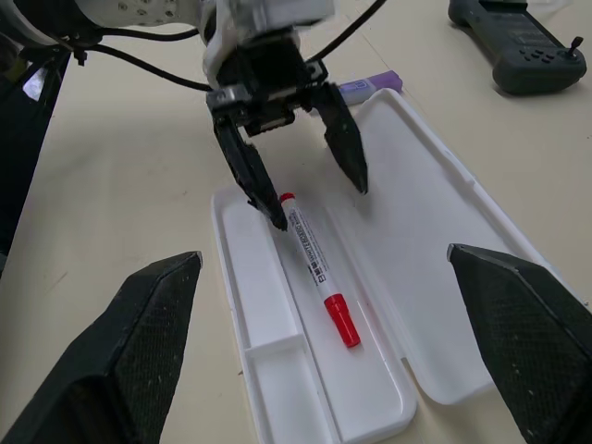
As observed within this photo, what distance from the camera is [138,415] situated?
62 millimetres

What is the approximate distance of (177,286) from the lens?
0.084 meters

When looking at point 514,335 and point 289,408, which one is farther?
point 289,408

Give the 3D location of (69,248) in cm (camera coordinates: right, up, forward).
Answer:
(-17.3, -2.1, 28.4)

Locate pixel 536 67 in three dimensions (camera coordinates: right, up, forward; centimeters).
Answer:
(25.3, 15.9, 37.0)

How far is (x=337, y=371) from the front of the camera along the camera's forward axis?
0.219 metres

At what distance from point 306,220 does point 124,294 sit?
212 mm

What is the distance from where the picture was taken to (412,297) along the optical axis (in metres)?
0.221

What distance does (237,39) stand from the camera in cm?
20.8

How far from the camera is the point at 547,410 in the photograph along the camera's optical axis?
0.211 feet

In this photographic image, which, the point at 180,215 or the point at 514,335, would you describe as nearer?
the point at 514,335

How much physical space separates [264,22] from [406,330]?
0.622 feet

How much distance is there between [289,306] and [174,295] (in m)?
0.169

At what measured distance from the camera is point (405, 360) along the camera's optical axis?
0.729 feet

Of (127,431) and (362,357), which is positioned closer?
(127,431)

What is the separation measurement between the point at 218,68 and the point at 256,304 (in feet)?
0.520

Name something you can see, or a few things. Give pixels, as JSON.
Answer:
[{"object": "stubby purple marker", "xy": [370, 85]}]

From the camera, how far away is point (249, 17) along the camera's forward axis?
0.593ft
